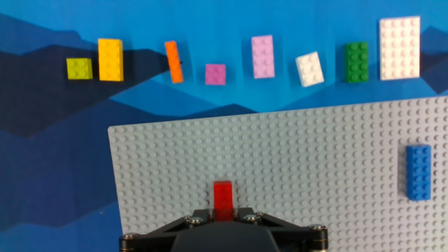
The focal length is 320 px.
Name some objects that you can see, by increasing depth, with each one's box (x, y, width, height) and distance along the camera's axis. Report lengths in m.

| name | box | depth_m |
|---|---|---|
| yellow lego brick | [98, 38, 26, 43] | 0.251 |
| yellow lego brick | [66, 58, 27, 22] | 0.252 |
| orange lego brick | [165, 41, 18, 42] | 0.252 |
| light pink lego brick | [251, 35, 23, 43] | 0.254 |
| light pink lego brick | [205, 64, 21, 21] | 0.255 |
| dark green lego brick | [344, 42, 24, 41] | 0.256 |
| white lego brick | [295, 52, 29, 35] | 0.257 |
| white lego brick | [379, 16, 42, 64] | 0.261 |
| blue lego brick | [406, 145, 25, 56] | 0.270 |
| gray lego baseplate | [108, 97, 340, 155] | 0.279 |

